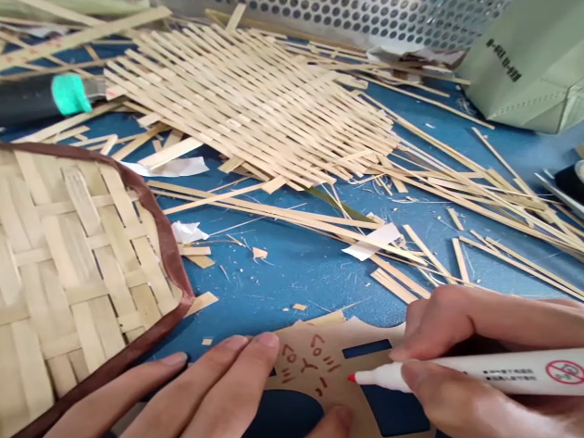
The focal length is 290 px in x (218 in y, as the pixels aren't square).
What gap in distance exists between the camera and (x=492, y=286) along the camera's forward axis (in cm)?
20.3

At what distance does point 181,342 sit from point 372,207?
17.5cm

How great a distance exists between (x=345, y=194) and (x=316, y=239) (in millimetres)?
59

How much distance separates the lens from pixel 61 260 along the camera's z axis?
0.435ft

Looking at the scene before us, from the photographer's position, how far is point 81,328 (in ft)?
0.381

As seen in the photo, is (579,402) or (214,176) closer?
(579,402)

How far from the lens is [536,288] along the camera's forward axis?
0.210 m

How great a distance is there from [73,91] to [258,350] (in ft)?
0.772

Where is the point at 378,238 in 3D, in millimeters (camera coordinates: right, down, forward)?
(58, 19, 200)

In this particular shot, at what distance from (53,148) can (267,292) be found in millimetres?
153

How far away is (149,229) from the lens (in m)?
0.149

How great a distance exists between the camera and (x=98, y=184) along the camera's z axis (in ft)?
0.519

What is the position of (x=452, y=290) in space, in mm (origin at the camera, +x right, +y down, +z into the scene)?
(60, 36, 107)

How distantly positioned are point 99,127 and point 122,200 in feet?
0.323

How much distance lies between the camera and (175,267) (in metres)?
0.140

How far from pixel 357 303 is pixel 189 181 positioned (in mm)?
149

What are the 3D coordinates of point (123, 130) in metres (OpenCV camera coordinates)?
(-0.118, -0.079, 0.219)

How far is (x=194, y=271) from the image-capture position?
0.512 ft

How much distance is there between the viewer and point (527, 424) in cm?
7.3
